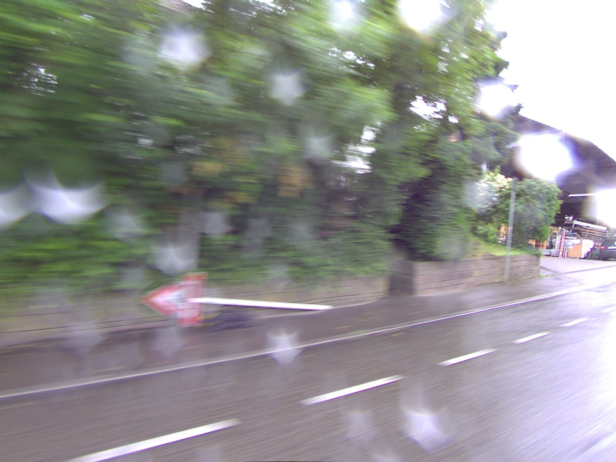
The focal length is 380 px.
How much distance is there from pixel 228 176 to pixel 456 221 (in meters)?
6.63

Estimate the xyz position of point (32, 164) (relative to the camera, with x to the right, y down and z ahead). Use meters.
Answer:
(-3.43, -0.80, 4.57)

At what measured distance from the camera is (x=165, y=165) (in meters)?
5.40

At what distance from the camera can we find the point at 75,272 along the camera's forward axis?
4.99 metres

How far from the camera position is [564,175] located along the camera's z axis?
37598 millimetres

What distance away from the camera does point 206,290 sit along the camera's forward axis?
600 cm

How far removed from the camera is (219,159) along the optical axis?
558 cm

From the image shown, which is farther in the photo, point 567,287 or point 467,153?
point 567,287

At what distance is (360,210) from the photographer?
7940mm

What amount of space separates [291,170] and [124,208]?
8.02 ft

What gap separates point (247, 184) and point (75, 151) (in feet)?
7.62

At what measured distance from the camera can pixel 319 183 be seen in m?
7.39

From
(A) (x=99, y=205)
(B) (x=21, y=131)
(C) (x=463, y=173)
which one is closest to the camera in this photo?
(B) (x=21, y=131)

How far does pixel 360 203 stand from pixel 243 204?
278 cm

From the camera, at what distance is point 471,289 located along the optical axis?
33.5ft

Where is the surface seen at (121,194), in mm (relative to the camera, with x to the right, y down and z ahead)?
(-2605, -487, 5159)

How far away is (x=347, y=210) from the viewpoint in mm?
7490

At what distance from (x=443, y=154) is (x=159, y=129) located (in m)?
6.77

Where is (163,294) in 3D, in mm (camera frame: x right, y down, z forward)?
(-2228, 939, 5711)

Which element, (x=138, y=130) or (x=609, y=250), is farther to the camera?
(x=609, y=250)

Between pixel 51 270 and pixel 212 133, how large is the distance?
283 cm

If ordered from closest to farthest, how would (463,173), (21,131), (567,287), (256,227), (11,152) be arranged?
(21,131) < (11,152) < (256,227) < (463,173) < (567,287)

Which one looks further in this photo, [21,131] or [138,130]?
[138,130]
